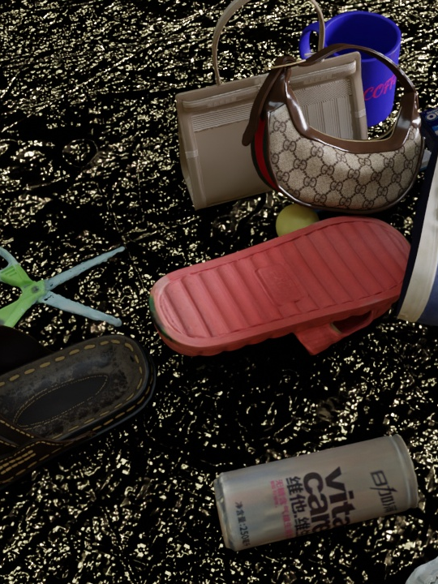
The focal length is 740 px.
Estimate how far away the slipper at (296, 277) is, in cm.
61.2
